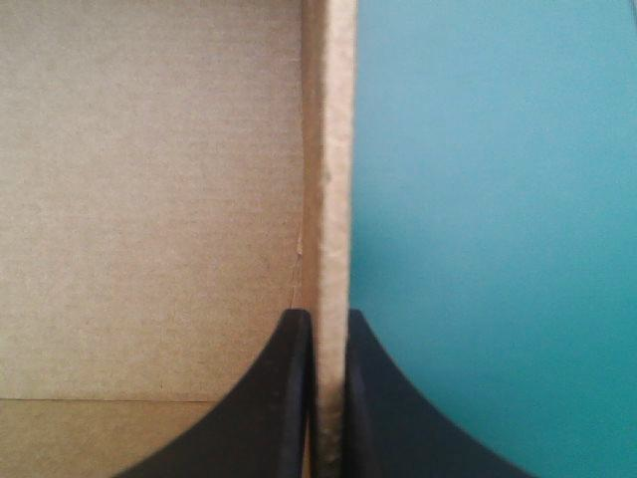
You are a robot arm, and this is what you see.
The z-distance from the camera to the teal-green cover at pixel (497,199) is 8 in.
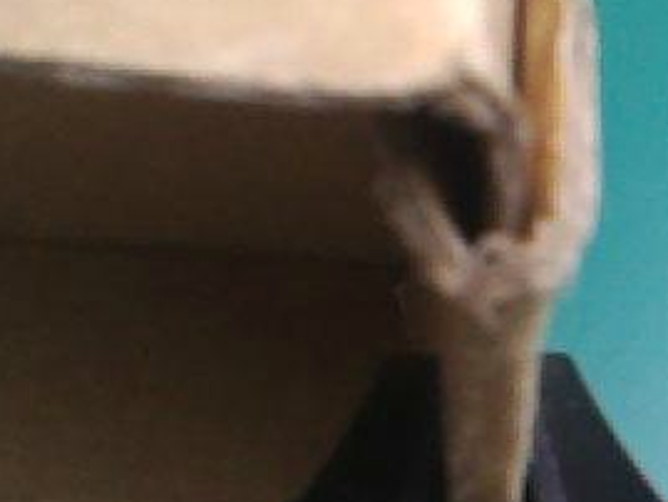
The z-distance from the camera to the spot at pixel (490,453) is 4 in.
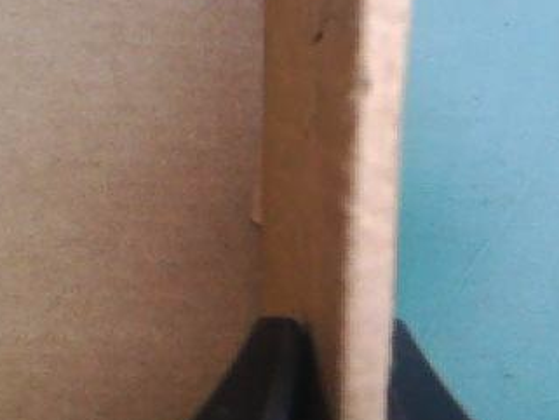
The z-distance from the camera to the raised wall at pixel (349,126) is 3 in.
